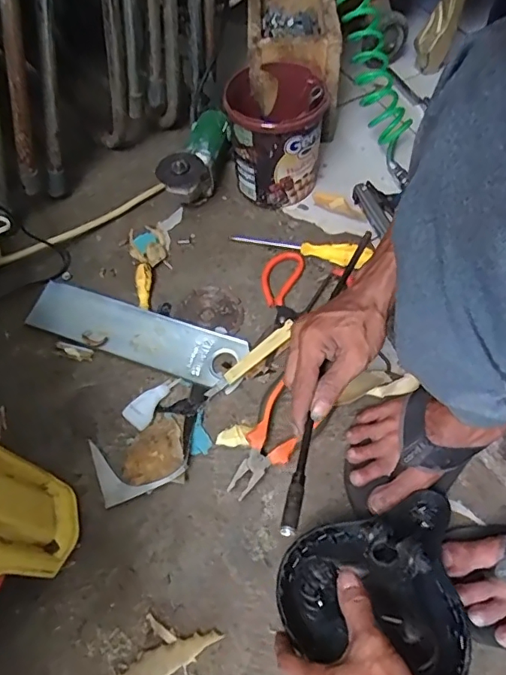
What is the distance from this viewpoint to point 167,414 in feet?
2.01

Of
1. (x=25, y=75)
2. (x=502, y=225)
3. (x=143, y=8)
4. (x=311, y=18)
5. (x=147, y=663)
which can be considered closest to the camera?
(x=502, y=225)

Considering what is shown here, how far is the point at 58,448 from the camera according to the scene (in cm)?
59.1

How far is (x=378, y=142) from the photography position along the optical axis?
83.6 cm

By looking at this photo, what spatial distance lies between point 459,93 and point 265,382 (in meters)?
0.44

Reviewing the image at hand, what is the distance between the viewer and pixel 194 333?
0.67 metres

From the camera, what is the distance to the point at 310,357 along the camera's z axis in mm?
459

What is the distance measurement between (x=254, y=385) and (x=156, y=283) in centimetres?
21.2

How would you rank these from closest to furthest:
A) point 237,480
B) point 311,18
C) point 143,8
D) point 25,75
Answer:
point 237,480, point 25,75, point 143,8, point 311,18

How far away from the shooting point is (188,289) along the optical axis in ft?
2.35

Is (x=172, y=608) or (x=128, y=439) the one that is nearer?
(x=172, y=608)

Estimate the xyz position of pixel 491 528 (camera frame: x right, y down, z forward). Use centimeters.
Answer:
(25.4, 20.3, 53.3)

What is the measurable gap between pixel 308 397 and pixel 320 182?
0.49 metres

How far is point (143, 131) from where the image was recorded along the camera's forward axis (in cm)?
87.2

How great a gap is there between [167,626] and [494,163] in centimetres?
49.6

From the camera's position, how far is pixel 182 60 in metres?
0.82

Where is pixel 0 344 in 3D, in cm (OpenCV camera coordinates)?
(-33.7, 1.0, 66.8)

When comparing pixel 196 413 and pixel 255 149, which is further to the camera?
pixel 255 149

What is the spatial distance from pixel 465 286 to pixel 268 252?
45.9 centimetres

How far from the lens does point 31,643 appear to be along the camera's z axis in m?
0.50

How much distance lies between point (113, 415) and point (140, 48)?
560 millimetres

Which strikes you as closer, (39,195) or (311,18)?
(39,195)
